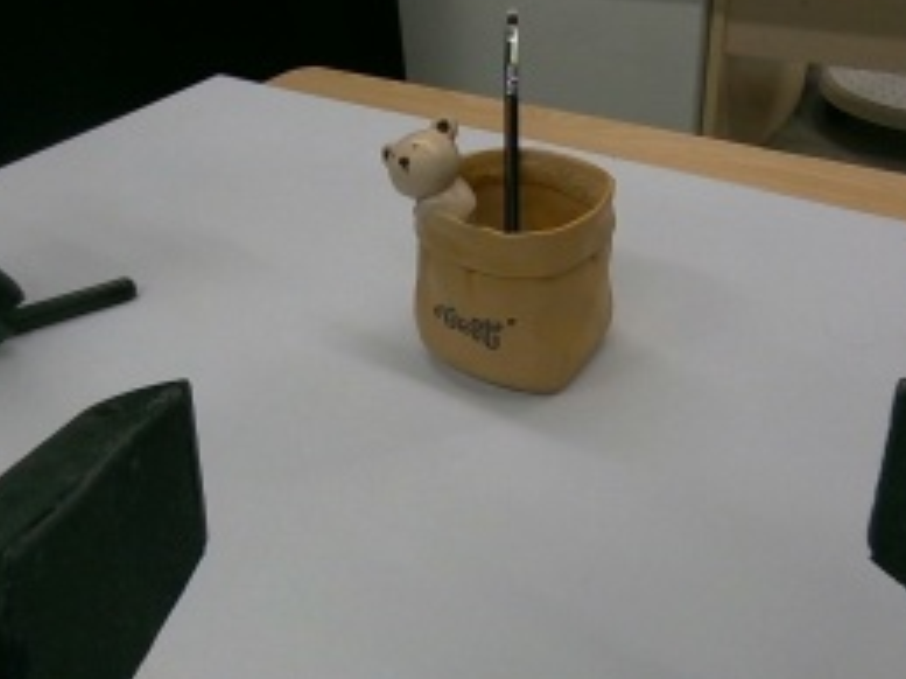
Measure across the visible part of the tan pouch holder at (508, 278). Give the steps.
Real size ≈ 7.4 cm
Opposite edges: (419, 267), (608, 273)
Size in pixels = √((608 − 419)² + (273 − 267)²) = 189 px
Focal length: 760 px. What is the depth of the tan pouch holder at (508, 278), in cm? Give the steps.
Depth = focal length × real size / size in pixels = 760 × 7.4 / 189 = 29.8 cm
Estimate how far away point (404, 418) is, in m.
0.312
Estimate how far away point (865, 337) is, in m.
0.322
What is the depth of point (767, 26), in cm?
136.8
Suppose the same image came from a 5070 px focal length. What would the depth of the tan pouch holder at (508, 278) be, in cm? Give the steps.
Depth = focal length × real size / size in pixels = 5070 × 7.4 / 189 = 198.5 cm
